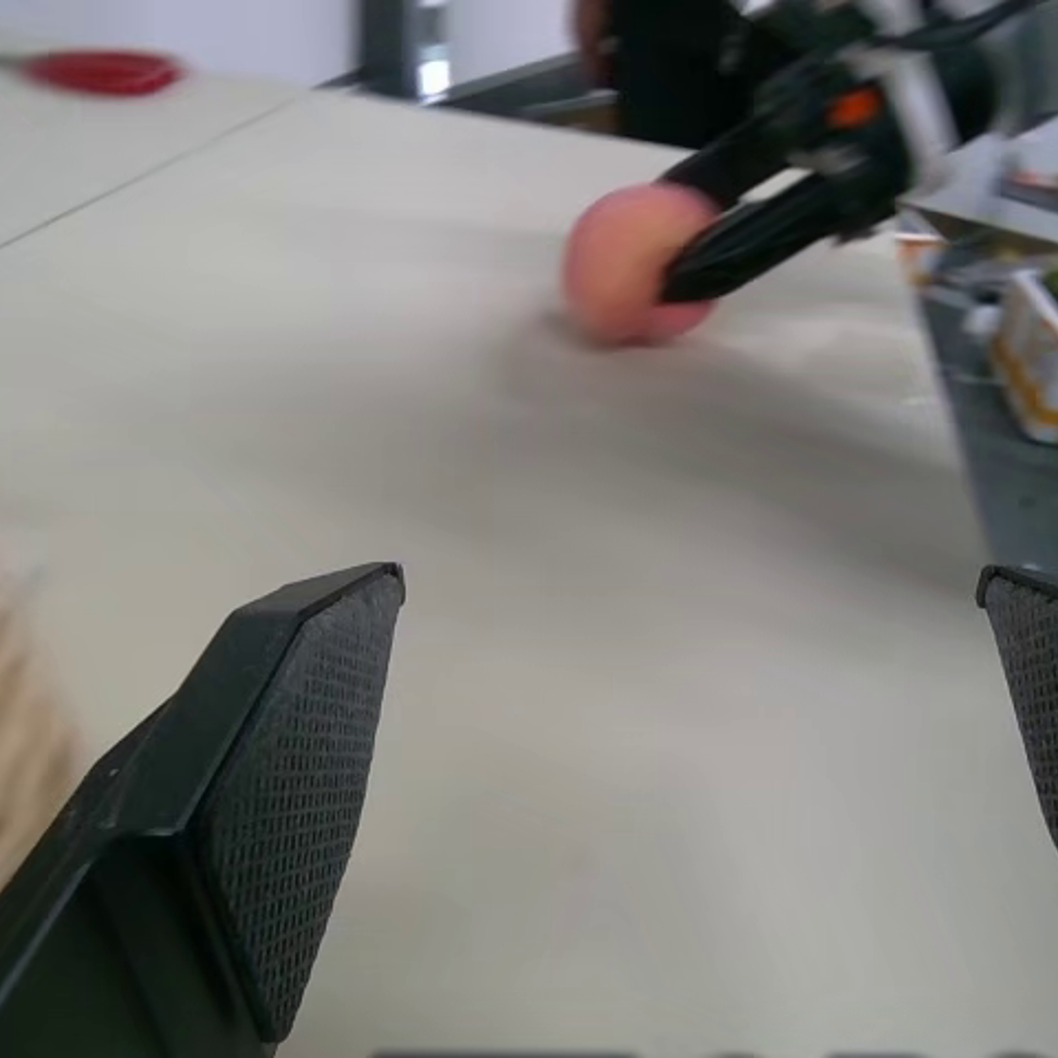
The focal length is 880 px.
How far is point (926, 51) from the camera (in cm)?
27.7
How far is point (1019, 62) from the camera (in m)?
0.29
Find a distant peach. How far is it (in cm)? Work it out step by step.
Location: (631, 263)
Edges: (633, 343), (640, 183)
Size in pixels = sqrt((640 - 633)^2 + (343 - 183)^2) = 160 px
Physical size ≈ 5.9 cm
Distance from the camera = focal length * physical size / size in pixels = 880 * 5.9 / 160 = 32.5 cm
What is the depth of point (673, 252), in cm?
32.2
